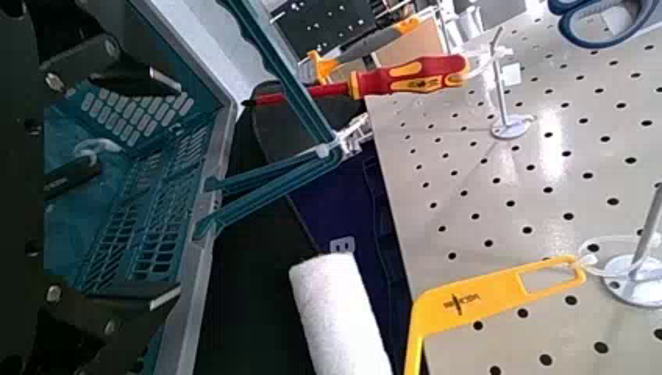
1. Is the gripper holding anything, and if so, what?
No object can be clearly seen held between the gripper's fingers.
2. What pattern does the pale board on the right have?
Rows of small dark holes
3. distance from camera to the crate at pixel (164, 157) (centimeters)? Roughly is fine. Answer in JSON.
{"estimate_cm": 36}
4. Report the depth value at the spot at pixel (209, 83). I need it in centimeters. Roughly is fine. Answer in JSON.
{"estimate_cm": 35}
5. camera to the spot at pixel (308, 121) distance pls
I need it in centimeters. Roughly is fine. Answer in JSON.
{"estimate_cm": 20}
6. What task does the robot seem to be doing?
Sorting or hanging up tools
